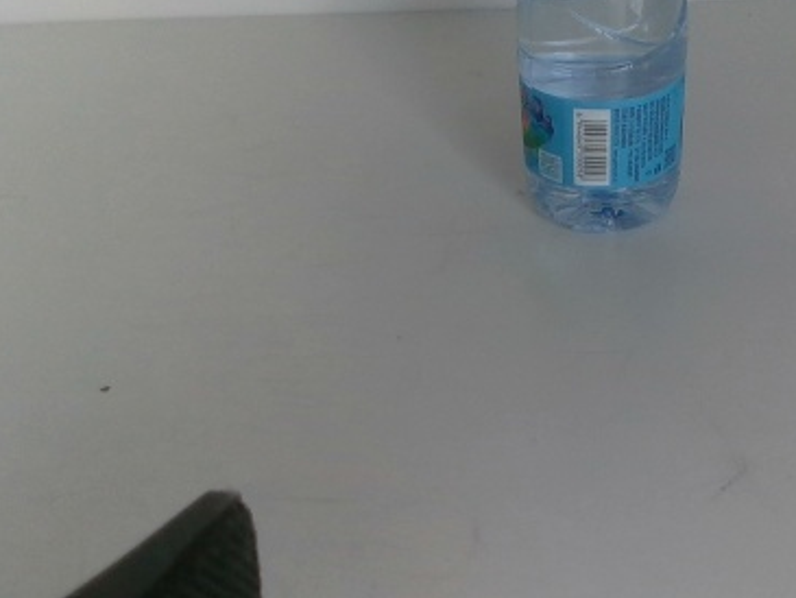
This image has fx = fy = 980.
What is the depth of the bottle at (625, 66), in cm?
37.3
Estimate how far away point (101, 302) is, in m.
0.390
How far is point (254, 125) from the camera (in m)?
0.512
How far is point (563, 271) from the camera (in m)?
0.393
